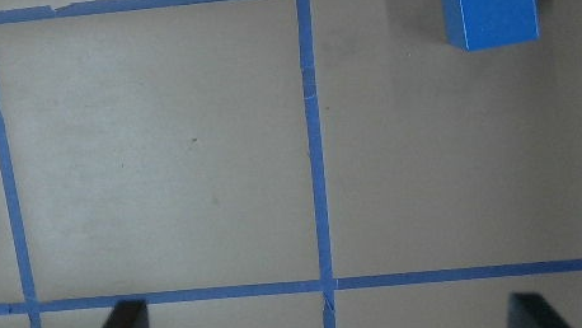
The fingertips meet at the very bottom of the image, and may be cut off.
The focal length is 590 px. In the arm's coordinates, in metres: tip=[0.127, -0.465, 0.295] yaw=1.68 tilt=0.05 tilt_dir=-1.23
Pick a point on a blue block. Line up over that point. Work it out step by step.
Blue block: at (488, 8)
Spot straight below the gripper: (315, 131)
Error right in the picture ≈ 0.115 m
Error up in the picture ≈ 0.090 m
Picture right, in the arm's axes = (cos(yaw), sin(yaw)) = (cos(1.68), sin(1.68)) = (-0.109, 0.994)
Picture up, in the arm's axes = (-sin(yaw), cos(yaw)) = (-0.994, -0.109)
Move = error right · picture right + error up · picture up = 0.115 · (-0.109, 0.994) + 0.090 · (-0.994, -0.109) = (-0.102, 0.105) m
Goal = tip + move = (0.127, -0.465) + (-0.102, 0.105) = (0.025, -0.360) m
Distance to move = √((-0.102)² + 0.105²) = 0.146 m
Lined up already (within 0.02 m)? 0.146 ≥ 0.02, so no
